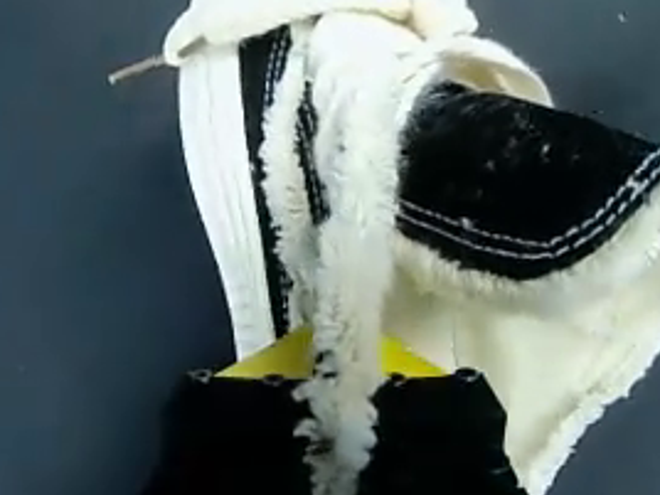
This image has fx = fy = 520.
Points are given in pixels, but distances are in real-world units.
est. distance the spot at <560, 45> to the spot at <99, 208>: 273 mm.
est. distance the spot at <658, 392> to the spot at <92, 227>: 297 mm.
est. distance the spot at <50, 262> to the spot at <20, 20>: 160 mm.
the spot at <18, 240> camera distance: 232 mm.
